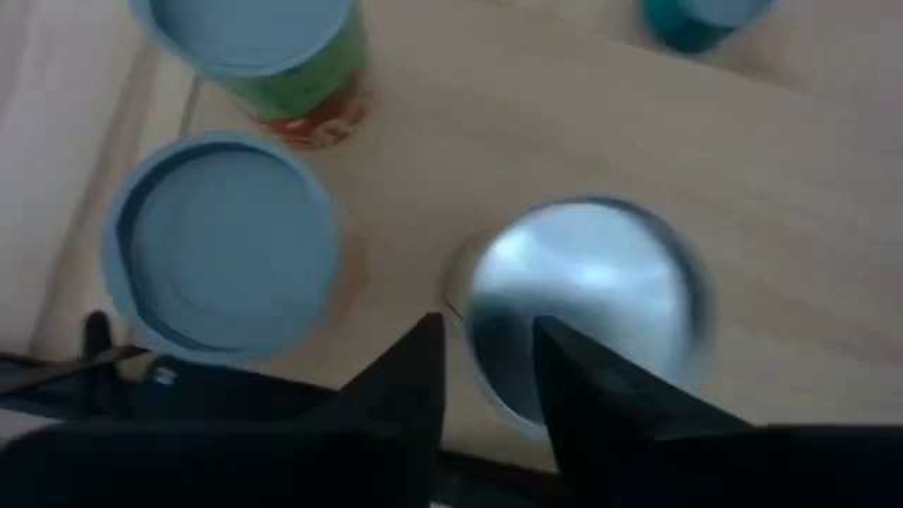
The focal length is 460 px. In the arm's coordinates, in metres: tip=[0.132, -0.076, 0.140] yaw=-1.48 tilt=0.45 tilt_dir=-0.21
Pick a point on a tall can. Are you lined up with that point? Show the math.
Tall can: pixel (280, 50)
Spot straight below the gripper: (487, 334)
Gap right in the picture ≈ -0.058 m
Gap up in the picture ≈ 0.082 m
Picture right, in the arm's axes = (cos(yaw), sin(yaw)) = (cos(-1.48), sin(-1.48)) = (0.091, -0.996)
Picture up, in the arm's axes = (-sin(yaw), cos(yaw)) = (0.996, 0.091)
Move = gap right × picture right + gap up × picture up = -0.058 × (0.091, -0.996) + 0.082 × (0.996, 0.091) = (0.076, 0.065) m
Target = tip + move = (0.132, -0.076) + (0.076, 0.065) = (0.208, -0.011) m
Distance to move = √(0.076² + 0.065²) = 0.100 m
Lined up (within 0.02 m)? 0.100 ≥ 0.02, so no
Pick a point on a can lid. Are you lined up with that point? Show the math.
Can lid: pixel (223, 237)
Spot straight below the gripper: (487, 334)
Gap right in the picture ≈ -0.073 m
Gap up in the picture ≈ 0.027 m
Picture right, in the arm's axes = (cos(yaw), sin(yaw)) = (cos(-1.48), sin(-1.48)) = (0.091, -0.996)
Picture up, in the arm's axes = (-sin(yaw), cos(yaw)) = (0.996, 0.091)
Move = gap right × picture right + gap up × picture up = -0.073 × (0.091, -0.996) + 0.027 × (0.996, 0.091) = (0.020, 0.075) m
Target = tip + move = (0.132, -0.076) + (0.020, 0.075) = (0.152, -0.001) m
Distance to move = √(0.020² + 0.075²) = 0.078 m
Lined up (within 0.02 m)? 0.078 ≥ 0.02, so no
